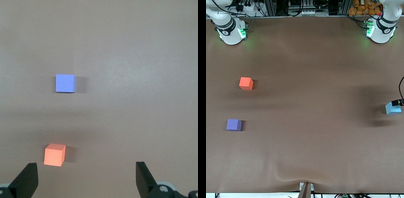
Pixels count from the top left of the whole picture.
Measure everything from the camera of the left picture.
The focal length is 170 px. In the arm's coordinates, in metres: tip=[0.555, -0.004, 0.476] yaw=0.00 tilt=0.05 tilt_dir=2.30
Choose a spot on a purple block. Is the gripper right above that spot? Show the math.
Purple block: pixel (65, 82)
Spot straight below the gripper: (98, 110)
Gap right in the image ~ -0.109 m
Gap up in the image ~ 0.104 m
Image right, in the arm's axes = (cos(yaw), sin(yaw)) = (cos(0.00), sin(0.00)) = (1.000, 0.000)
Image up, in the arm's axes = (-sin(yaw), cos(yaw)) = (0.000, 1.000)
Move = gap right * image right + gap up * image up = -0.109 * (1.000, 0.000) + 0.104 * (0.000, 1.000) = (-0.109, 0.104) m
Target = tip + move = (0.555, -0.004) + (-0.109, 0.104) = (0.446, 0.100) m
Length of the move = sqrt((-0.109)**2 + 0.104**2) = 0.151 m
Lined up (within 0.02 m)? 0.151 >= 0.02, so no
